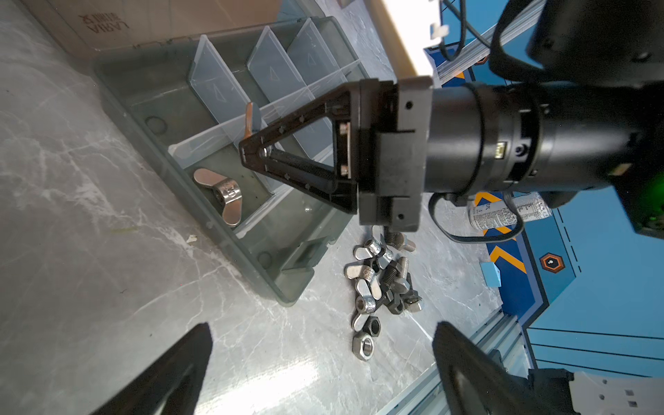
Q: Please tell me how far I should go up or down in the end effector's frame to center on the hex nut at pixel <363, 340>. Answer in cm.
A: Down: 15.8 cm
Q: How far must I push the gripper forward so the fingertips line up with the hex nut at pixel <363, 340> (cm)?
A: 10.7 cm
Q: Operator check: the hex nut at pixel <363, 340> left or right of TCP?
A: Right
